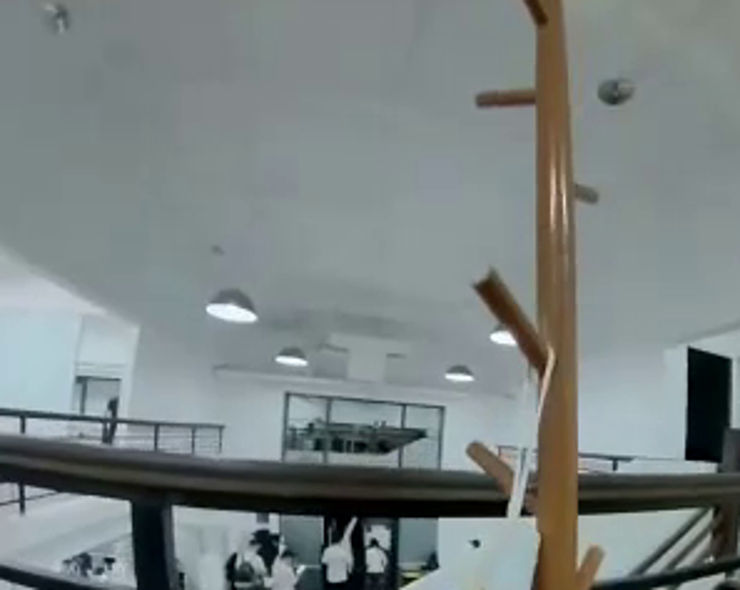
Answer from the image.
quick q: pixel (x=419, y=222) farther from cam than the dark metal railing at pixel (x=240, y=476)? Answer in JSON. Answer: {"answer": true}
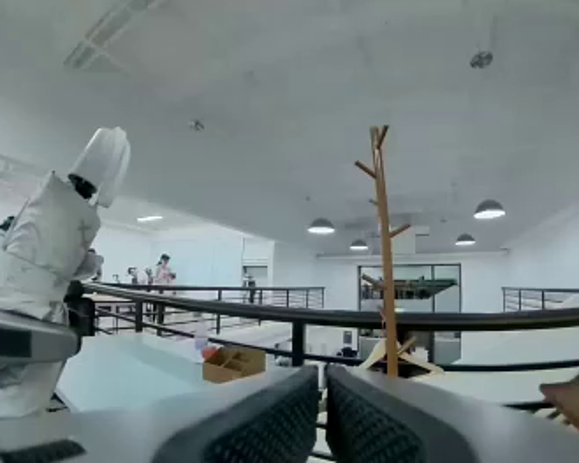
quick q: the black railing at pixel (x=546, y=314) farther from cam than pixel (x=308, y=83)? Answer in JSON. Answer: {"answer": false}
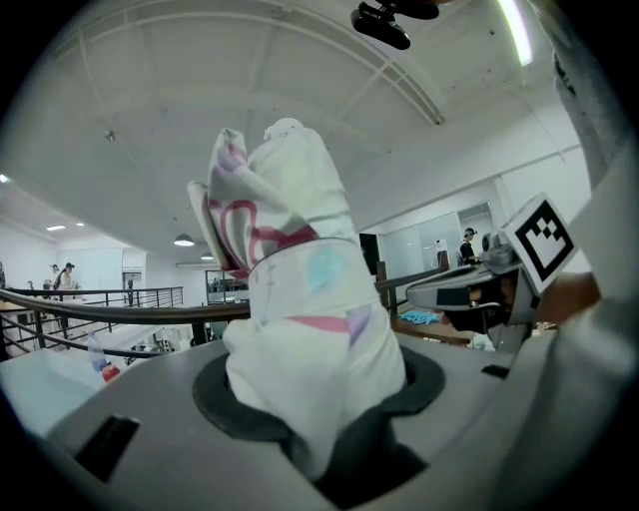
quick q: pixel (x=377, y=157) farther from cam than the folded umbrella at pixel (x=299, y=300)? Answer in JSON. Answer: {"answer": true}
